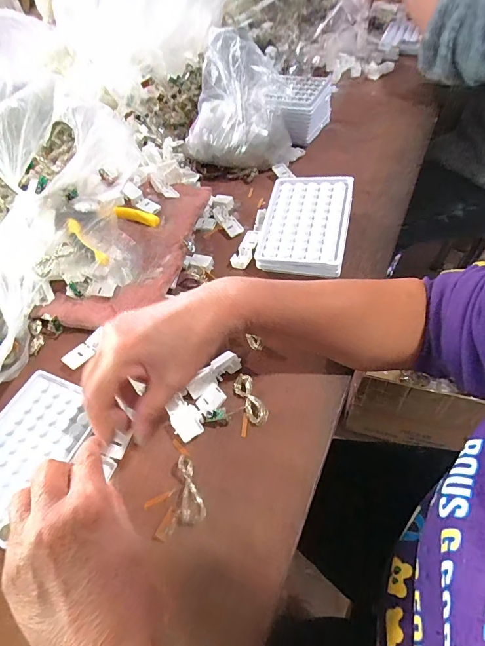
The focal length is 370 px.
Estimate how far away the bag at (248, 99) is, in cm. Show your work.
Endpoints: (242, 29), (242, 169)
Physical span ≈ 19.6 cm
Apparent span = 169 - 29 = 140 px
Distance from the camera = focal length × physical span / apparent span = 370 × 19.6 / 140 = 51.8 cm
